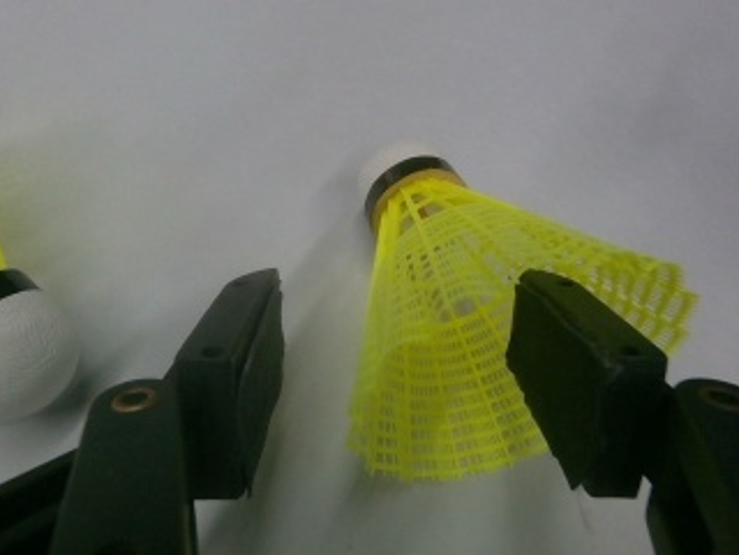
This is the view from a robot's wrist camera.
1. Check whether the surface at (x=21, y=396) lies at a greater depth than the surface at (x=409, y=165). Return a boolean.
false
2. How far does the surface at (x=8, y=202) lie from the point of view of this shot? Give it in metres.
approx. 0.131 metres
3. depth from camera for the surface at (x=239, y=137)
Give it in metres.
approx. 0.156 metres
4. Estimate the distance between the camera and the surface at (x=710, y=227). Give it in metres.
approx. 0.169 metres
5. Now find how far the surface at (x=710, y=160) is from the surface at (x=239, y=137). Give it in metres.
approx. 0.168 metres
6. Length of the straight line joining the surface at (x=698, y=93) and the surface at (x=409, y=165)? Give it in metres.
approx. 0.156 metres
7. From this vantage point, how far off is the surface at (x=698, y=93)? Give it in metres.
approx. 0.207 metres
